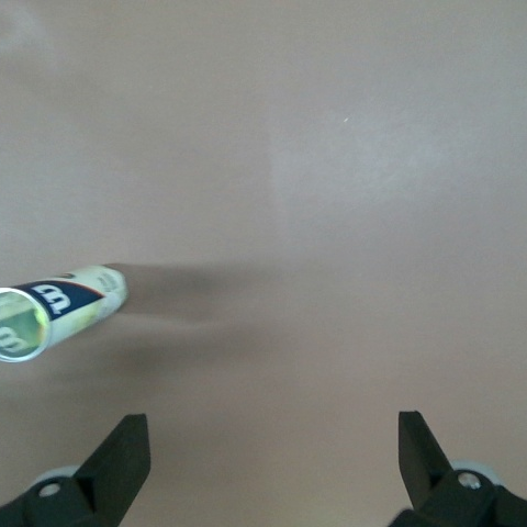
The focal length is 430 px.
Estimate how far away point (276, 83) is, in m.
0.58
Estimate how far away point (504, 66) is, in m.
0.57
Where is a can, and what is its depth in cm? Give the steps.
Position in the image: (18, 321)
Endpoints: (42, 280), (57, 343)
Size in pixels = sqrt((57 - 42)^2 + (343 - 280)^2) = 65 px
Physical size: about 7.1 cm
Depth = focal length * physical size / size in pixels = 430 * 7.1 / 65 = 47.0 cm
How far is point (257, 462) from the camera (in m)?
0.66
